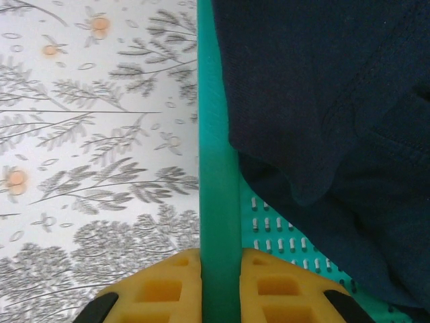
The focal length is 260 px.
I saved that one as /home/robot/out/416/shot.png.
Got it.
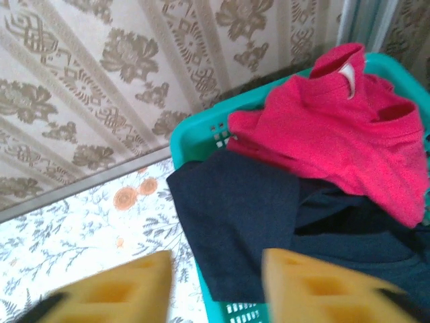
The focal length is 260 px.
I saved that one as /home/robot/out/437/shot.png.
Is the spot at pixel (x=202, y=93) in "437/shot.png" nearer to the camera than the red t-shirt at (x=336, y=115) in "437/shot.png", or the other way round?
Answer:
the red t-shirt at (x=336, y=115) in "437/shot.png"
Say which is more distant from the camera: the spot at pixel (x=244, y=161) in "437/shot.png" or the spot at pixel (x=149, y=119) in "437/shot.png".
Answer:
the spot at pixel (x=149, y=119) in "437/shot.png"
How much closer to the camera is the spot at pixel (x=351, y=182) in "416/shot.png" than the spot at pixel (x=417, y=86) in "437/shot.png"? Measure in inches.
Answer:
4.5 inches
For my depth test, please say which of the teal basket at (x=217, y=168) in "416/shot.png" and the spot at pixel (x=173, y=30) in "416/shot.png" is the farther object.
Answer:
the spot at pixel (x=173, y=30) in "416/shot.png"
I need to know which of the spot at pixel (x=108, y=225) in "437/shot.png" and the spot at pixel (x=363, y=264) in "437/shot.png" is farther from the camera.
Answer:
the spot at pixel (x=108, y=225) in "437/shot.png"
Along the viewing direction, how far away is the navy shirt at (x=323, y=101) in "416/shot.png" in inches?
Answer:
about 4.0 inches
